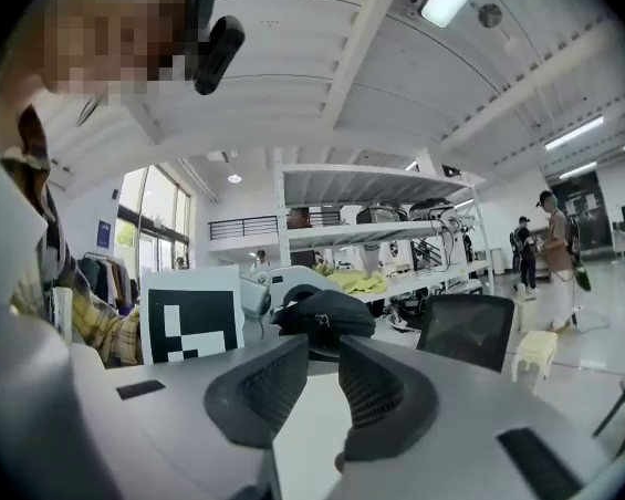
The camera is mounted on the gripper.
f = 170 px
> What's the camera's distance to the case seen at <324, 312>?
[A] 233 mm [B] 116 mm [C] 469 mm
B
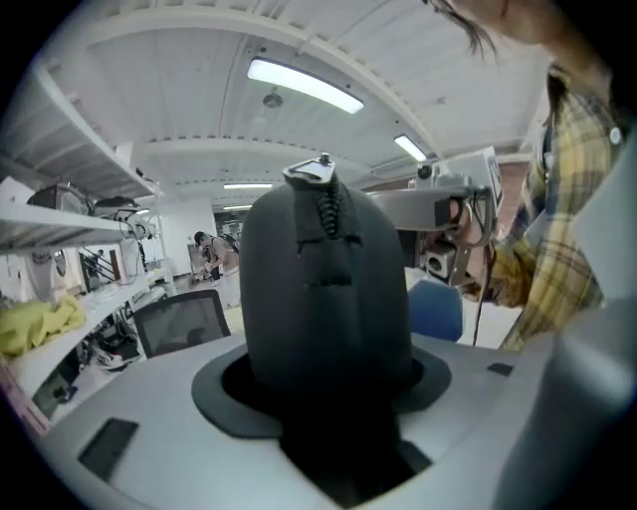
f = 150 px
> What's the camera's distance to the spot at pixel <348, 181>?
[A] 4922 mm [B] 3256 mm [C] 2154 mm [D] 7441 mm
A
